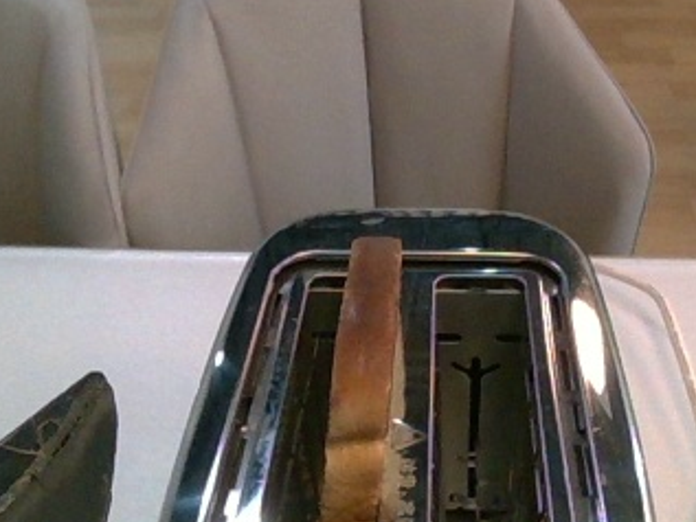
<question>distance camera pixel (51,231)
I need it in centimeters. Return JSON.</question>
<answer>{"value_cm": 82.9}</answer>
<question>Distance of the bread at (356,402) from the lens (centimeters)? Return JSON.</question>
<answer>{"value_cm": 28.0}</answer>
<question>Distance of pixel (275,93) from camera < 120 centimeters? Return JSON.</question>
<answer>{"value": true}</answer>
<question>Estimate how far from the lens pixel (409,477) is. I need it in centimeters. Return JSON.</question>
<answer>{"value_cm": 28.4}</answer>
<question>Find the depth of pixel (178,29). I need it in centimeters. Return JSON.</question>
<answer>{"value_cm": 82.8}</answer>
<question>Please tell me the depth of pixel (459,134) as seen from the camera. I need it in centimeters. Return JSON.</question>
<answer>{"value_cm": 89.6}</answer>
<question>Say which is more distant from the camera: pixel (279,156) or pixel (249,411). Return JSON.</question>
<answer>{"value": "pixel (279,156)"}</answer>
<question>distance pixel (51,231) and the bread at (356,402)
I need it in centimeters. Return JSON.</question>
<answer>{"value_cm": 61.9}</answer>
